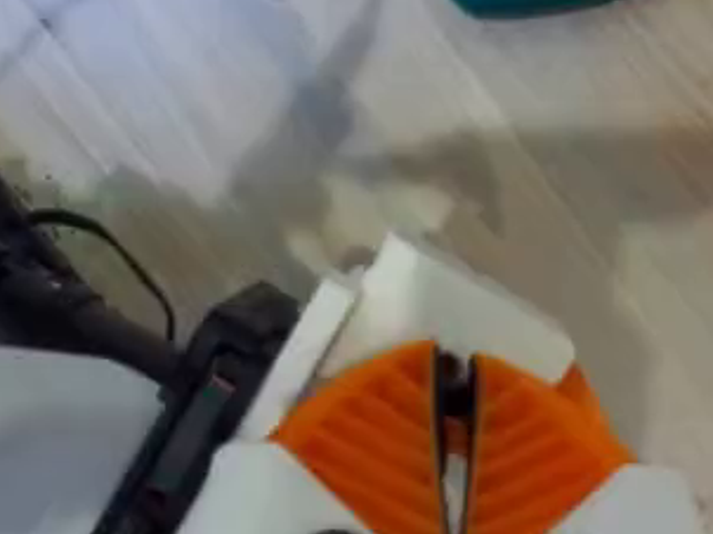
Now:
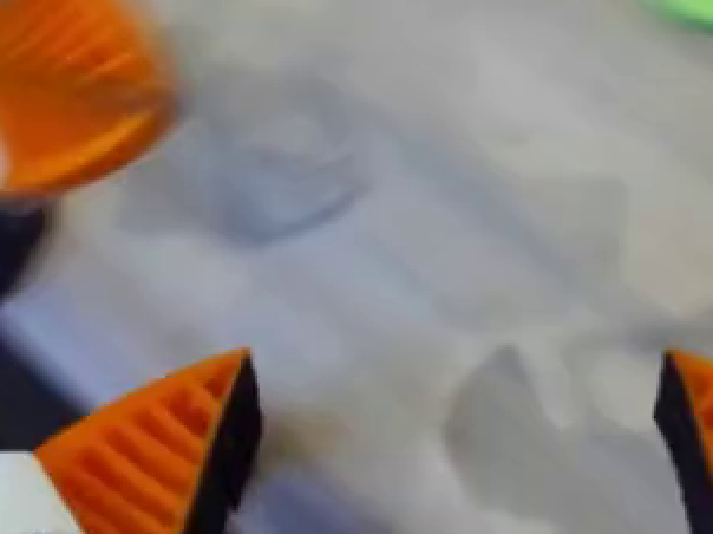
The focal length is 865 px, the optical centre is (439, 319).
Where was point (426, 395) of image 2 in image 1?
out of view
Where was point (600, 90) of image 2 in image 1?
out of view
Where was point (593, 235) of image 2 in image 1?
out of view
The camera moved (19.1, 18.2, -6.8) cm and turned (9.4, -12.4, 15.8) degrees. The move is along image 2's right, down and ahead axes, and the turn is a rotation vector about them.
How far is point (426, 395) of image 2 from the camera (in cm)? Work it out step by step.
Same point in image 1: out of view, so can't triangulate
Depth ~ 42.3 cm
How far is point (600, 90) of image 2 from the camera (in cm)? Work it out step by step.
Same point in image 1: out of view, so can't triangulate
Depth ~ 39.7 cm
